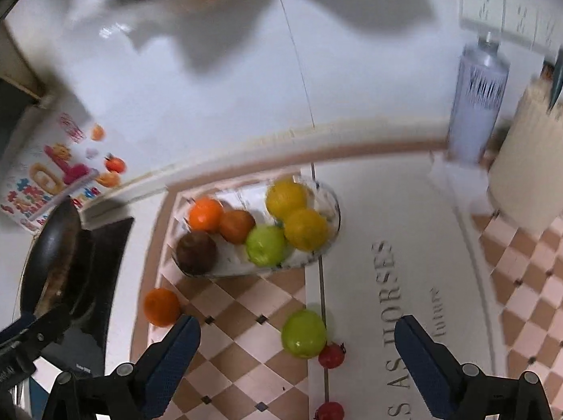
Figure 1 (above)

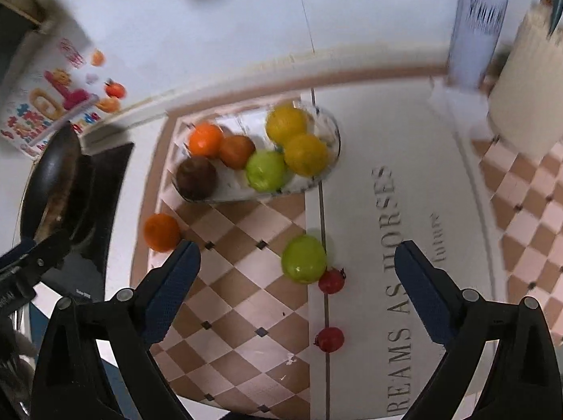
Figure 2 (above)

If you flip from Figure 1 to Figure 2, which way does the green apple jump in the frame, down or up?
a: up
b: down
a
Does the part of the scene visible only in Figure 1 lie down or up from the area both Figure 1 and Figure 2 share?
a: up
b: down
a
